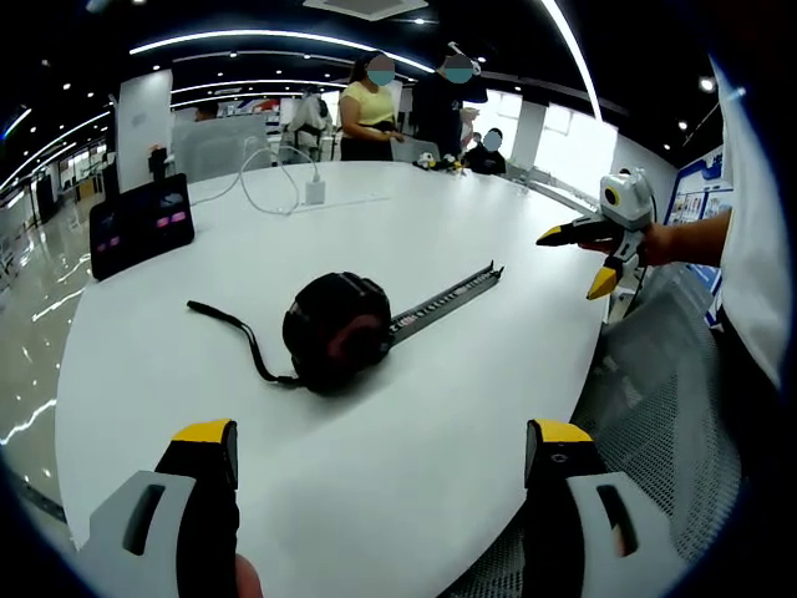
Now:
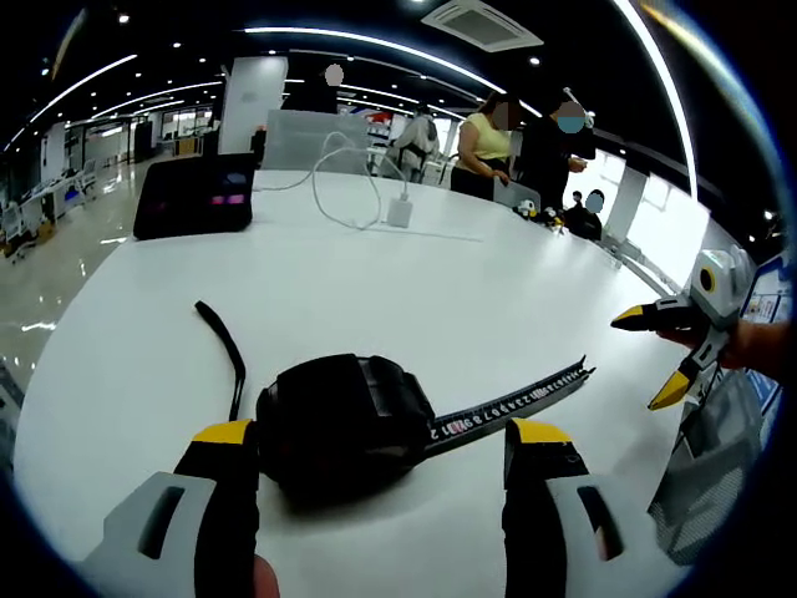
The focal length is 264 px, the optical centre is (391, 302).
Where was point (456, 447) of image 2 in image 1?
[413, 335]
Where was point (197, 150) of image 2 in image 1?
[97, 189]
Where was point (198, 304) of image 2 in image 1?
[189, 303]
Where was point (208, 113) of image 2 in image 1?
[101, 148]
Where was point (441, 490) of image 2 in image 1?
[414, 362]
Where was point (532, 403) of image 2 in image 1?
[456, 297]
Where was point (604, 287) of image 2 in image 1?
[516, 212]
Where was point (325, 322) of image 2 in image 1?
[291, 284]
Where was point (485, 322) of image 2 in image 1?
[407, 256]
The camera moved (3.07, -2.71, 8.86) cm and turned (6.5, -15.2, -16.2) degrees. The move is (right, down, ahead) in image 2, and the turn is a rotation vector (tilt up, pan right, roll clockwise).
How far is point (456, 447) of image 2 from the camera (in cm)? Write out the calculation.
In image 1: (413, 335)
Lens distortion: too large to triangulate
Depth by eye: about 17.0 cm
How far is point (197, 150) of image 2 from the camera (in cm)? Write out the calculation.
In image 1: (97, 189)
Lens distortion: too large to triangulate
Depth by eye: about 344.5 cm
